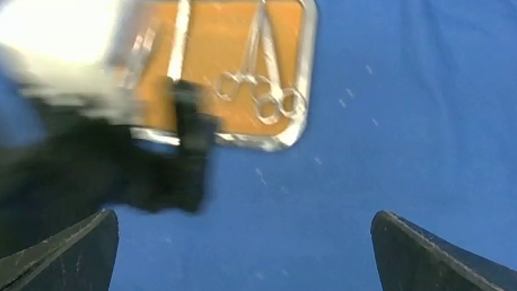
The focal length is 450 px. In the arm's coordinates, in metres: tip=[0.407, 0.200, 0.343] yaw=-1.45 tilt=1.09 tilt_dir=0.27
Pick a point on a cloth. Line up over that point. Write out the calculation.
Cloth: pixel (444, 104)
Spot straight below the gripper: (335, 244)
Offset right in the picture: about 0.114 m
Offset up in the picture: about 0.137 m
Picture right, in the arm's axes = (cos(yaw), sin(yaw)) = (cos(-1.45), sin(-1.45)) = (0.121, -0.993)
Picture up, in the arm's axes = (-sin(yaw), cos(yaw)) = (0.993, 0.121)
Move = offset right * picture right + offset up * picture up = 0.114 * (0.121, -0.993) + 0.137 * (0.993, 0.121) = (0.150, -0.097) m
Goal = tip + move = (0.407, 0.200) + (0.150, -0.097) = (0.557, 0.103) m
Distance to move = sqrt(0.150^2 + (-0.097)^2) = 0.179 m
Lined up already (within 0.02 m)? 0.179 >= 0.02, so no
